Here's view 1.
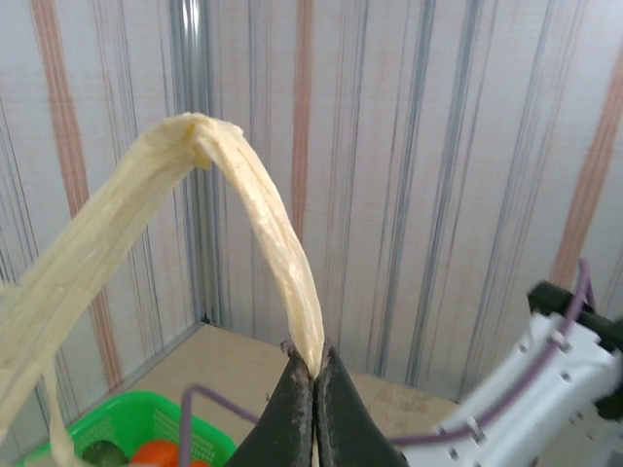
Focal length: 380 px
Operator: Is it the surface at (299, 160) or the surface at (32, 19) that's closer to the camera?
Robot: the surface at (32, 19)
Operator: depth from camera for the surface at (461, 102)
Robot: 65.6 cm
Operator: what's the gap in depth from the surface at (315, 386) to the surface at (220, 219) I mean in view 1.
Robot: 86.4 cm
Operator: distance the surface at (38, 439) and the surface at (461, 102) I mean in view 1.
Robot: 94.4 cm
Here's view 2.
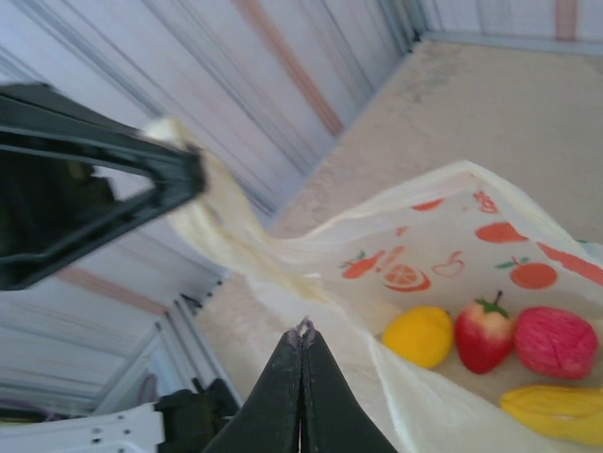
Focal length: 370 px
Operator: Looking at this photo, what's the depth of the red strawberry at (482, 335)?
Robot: 38.6 cm
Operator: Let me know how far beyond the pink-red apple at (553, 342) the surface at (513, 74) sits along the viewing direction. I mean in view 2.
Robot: 24.0 cm
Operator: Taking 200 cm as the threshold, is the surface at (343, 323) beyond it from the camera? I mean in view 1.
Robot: no
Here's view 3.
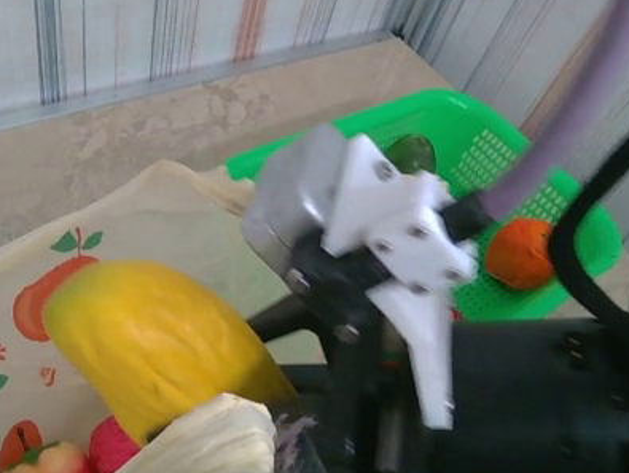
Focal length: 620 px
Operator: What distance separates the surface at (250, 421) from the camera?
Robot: 8.4 cm
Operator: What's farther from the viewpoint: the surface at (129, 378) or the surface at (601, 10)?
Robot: the surface at (601, 10)
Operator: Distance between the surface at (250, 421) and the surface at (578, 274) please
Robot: 13.1 cm
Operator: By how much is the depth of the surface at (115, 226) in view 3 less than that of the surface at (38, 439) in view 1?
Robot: 35.8 cm
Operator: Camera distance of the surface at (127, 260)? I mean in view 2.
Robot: 66.5 cm
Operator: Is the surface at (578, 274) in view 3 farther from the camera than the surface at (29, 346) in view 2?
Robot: no
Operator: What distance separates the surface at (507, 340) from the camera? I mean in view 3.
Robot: 19.1 cm
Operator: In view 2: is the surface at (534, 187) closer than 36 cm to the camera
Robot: no
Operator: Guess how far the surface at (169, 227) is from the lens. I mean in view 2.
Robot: 68.2 cm
